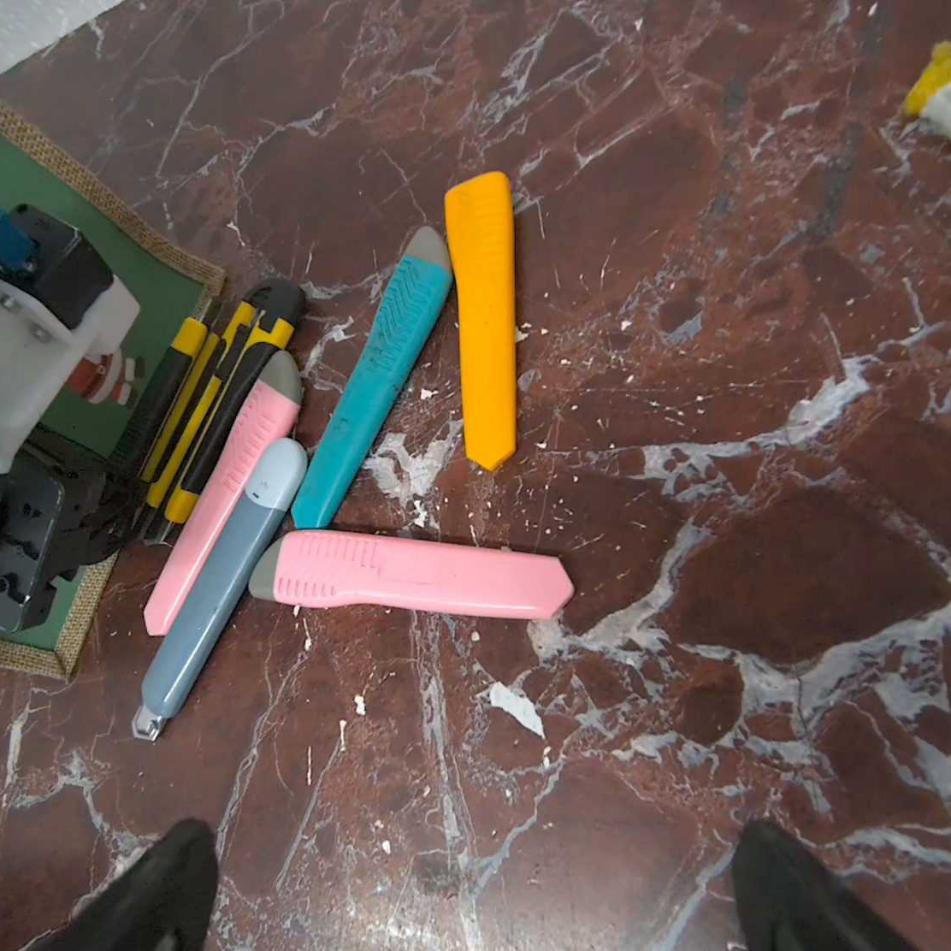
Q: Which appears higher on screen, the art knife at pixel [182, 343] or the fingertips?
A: the art knife at pixel [182, 343]
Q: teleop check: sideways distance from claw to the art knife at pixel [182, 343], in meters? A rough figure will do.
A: left 0.17 m
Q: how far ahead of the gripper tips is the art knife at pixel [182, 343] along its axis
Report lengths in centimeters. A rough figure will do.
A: 27 cm
